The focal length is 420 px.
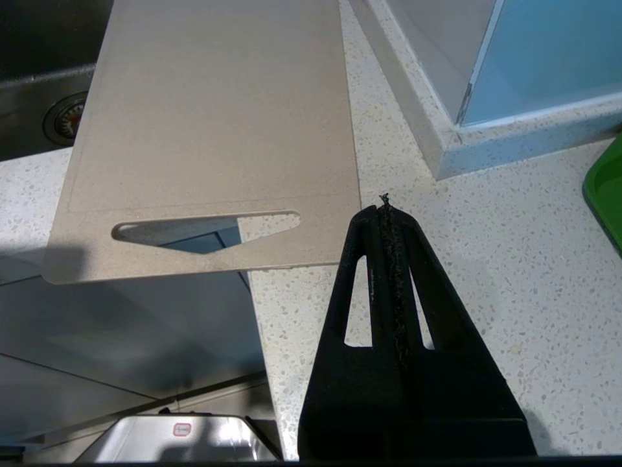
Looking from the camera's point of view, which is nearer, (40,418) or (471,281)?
(471,281)

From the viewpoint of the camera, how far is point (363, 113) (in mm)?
392

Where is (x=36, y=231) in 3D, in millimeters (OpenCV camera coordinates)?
(-225, -2, 358)

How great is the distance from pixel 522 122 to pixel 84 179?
1.219ft

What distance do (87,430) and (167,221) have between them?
982mm

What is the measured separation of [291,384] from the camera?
285mm

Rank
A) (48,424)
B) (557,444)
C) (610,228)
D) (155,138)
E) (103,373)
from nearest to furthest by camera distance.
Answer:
(557,444)
(610,228)
(155,138)
(103,373)
(48,424)

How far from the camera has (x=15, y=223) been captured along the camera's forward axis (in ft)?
1.19

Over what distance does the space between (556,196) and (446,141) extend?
11.4 centimetres

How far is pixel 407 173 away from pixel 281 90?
0.15 metres

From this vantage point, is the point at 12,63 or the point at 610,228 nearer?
the point at 610,228

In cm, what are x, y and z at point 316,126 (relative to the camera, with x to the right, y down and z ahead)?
(0.5, -9.8, 38.6)

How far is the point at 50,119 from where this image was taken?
0.72m

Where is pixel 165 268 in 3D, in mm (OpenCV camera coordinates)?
(-112, 27, 331)

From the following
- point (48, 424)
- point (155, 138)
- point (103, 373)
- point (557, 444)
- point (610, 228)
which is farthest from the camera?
point (48, 424)

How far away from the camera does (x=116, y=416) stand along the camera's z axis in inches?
41.51

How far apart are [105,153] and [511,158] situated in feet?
1.18

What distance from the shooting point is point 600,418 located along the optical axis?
0.862 feet

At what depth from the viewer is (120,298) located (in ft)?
1.57

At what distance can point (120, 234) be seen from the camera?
357mm

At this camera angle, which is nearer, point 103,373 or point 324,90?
point 324,90

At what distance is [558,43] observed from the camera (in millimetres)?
268

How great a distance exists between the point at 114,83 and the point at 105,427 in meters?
0.96
